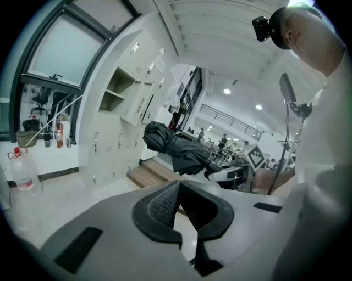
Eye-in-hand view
1. Find the depth of the umbrella seen at (176, 146). In mm, please. Answer in a sentence.
The umbrella seen at (176, 146) has a depth from the camera of 234 mm.
2. please estimate depth for point (159, 67)
In mm, please. Answer in a sentence.
The estimated depth of point (159, 67) from the camera is 834 mm.
3. I want the one farther from the camera, point (128, 196) or point (173, 202). Answer in a sentence.
For point (128, 196) versus point (173, 202), the deeper object is point (173, 202).
4. Camera-to-point (184, 94) range? In mm, please. Answer in a sentence.
From where the picture was taken, point (184, 94) is about 3285 mm away.
